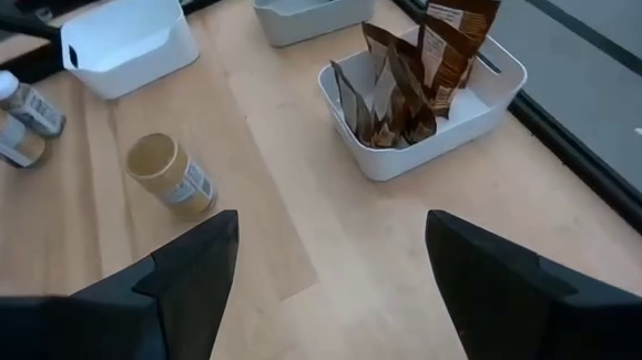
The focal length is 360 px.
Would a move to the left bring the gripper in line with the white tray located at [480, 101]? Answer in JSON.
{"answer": false}
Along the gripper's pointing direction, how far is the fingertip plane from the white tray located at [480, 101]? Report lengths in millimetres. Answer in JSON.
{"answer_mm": 350}
